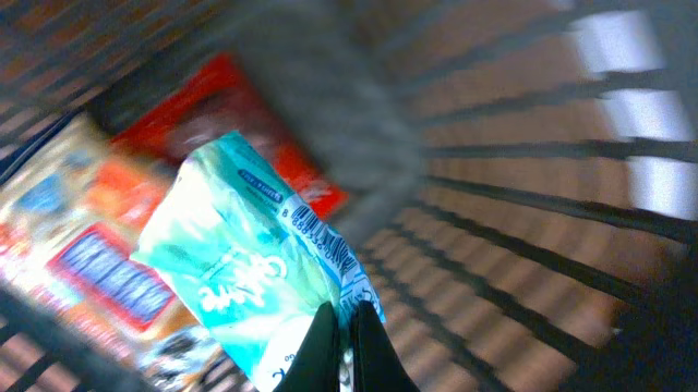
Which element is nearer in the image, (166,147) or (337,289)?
(337,289)

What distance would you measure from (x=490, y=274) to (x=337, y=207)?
15.3 centimetres

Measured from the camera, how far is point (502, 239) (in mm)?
236

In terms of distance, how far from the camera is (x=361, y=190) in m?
0.343

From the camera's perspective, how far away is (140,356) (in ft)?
0.882

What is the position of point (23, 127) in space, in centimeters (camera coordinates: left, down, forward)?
(22.0, -4.7, 23.6)

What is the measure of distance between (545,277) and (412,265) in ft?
0.334

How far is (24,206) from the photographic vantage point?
0.247 metres

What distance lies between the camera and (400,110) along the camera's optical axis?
344 millimetres

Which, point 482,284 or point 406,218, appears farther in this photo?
point 406,218

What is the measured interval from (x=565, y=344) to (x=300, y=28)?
30.0 cm

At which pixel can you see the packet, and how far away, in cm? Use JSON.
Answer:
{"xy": [256, 273], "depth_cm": 10.6}

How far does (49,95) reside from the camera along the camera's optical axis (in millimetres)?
227

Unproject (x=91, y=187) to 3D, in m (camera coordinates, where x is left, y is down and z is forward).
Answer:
(0.192, -0.007, 0.259)

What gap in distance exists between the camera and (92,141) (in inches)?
10.29

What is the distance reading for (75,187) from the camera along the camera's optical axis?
0.844 feet

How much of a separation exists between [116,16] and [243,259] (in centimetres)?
19.5

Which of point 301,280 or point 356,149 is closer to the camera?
point 301,280
